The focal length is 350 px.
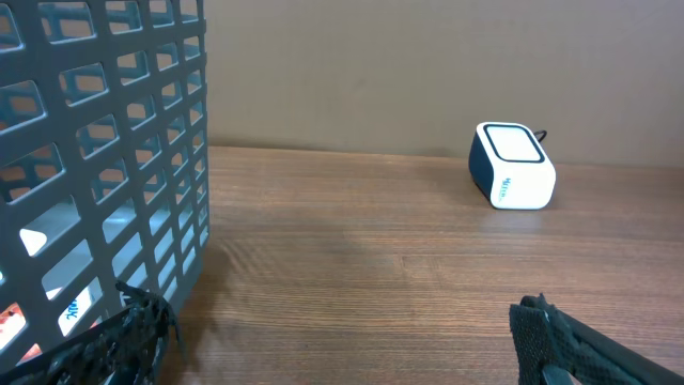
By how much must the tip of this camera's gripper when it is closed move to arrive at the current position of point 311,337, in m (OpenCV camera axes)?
(-0.025, 0.086, 0.194)

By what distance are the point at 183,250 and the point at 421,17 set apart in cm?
46.7

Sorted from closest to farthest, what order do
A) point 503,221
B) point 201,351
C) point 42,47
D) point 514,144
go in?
point 42,47
point 201,351
point 503,221
point 514,144

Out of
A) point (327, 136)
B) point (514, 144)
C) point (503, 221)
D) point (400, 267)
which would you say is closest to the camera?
point (400, 267)

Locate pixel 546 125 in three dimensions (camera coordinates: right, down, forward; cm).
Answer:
(36.3, -12.1, 61.3)

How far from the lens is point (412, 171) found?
22.54 inches

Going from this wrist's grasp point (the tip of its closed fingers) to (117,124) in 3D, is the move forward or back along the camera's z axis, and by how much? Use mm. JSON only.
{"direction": "forward", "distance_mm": 71}

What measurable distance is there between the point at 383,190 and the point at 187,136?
310 mm

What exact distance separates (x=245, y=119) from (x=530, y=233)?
0.478 m

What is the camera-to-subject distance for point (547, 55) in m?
0.551

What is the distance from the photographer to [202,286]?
13.05 inches

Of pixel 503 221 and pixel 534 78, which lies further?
pixel 534 78

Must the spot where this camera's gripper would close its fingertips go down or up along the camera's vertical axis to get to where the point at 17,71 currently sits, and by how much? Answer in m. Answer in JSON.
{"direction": "up", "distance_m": 0.073}

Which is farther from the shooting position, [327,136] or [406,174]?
[327,136]

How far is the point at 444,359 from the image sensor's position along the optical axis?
27.8 centimetres

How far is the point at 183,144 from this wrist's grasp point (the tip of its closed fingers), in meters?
0.210

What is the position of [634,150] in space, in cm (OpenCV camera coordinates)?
(54.3, -8.1, 63.8)

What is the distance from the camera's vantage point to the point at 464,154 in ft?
2.109

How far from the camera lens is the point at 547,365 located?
0.268 ft

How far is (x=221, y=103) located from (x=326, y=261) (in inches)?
14.49

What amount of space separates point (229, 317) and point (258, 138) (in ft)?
1.272

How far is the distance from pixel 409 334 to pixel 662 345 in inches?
8.80

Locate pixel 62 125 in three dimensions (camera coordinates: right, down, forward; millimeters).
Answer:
(-107, -26, 131)

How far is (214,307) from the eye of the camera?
1.015ft

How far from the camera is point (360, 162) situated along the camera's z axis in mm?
594

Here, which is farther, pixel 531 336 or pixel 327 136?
pixel 327 136

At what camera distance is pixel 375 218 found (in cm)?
44.7
